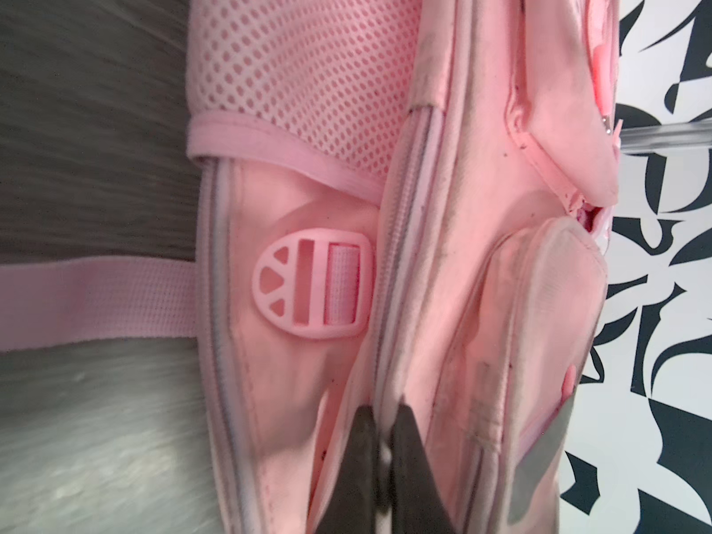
Between point x=339, y=292 and point x=227, y=247, what's the distance? Give it in m. -> I get 0.035m.
Looking at this photo, is point x=580, y=435 or point x=339, y=292 farther from where the picture was taken? -> I think point x=580, y=435.
If you measured from the camera, would point x=29, y=254 or point x=184, y=211 be closer? -> It looks like point x=29, y=254 is nearer.
the depth at point x=379, y=256? Give it in m. -> Somewhere near 0.086m.
Give the depth of point x=237, y=458 relative to the camera. Give it in m. -> Somewhere near 0.092m.
How far does the camera sit from point x=227, y=247? Give it in m. -> Estimated at 0.083m.
